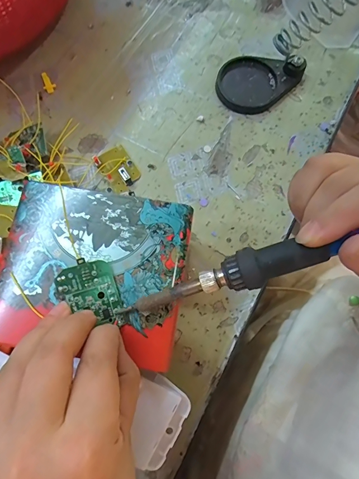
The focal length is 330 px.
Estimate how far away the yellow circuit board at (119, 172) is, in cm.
32.8
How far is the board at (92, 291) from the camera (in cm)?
20.1
